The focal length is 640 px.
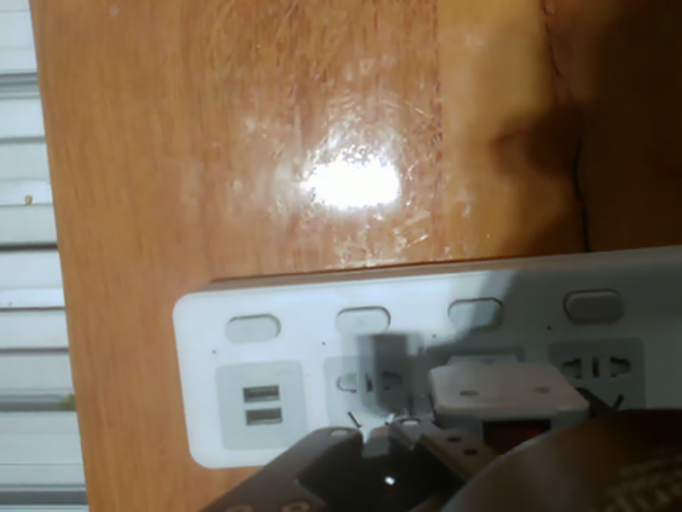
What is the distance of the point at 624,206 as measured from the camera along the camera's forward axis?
0.830ft

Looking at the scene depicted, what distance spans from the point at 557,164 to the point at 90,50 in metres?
0.197

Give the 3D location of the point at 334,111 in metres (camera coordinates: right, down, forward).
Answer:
(-0.003, -0.059, 0.264)

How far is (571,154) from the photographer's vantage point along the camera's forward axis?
0.831 ft

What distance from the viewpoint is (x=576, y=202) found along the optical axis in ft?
0.838

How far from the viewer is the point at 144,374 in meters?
0.291

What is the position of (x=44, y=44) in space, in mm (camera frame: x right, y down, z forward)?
(-122, -87, 277)

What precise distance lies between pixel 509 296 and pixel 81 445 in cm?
20.3

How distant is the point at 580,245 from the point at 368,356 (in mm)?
99

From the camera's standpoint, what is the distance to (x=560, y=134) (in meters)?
0.253

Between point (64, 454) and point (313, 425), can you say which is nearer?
point (313, 425)

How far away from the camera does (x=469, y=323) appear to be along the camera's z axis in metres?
0.236

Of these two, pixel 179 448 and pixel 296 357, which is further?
pixel 179 448

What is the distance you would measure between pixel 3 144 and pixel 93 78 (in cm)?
5.0

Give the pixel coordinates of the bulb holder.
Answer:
[507, 390]

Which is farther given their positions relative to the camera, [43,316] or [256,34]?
[43,316]

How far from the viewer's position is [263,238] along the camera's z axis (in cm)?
27.5

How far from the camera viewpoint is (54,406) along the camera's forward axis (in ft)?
0.991
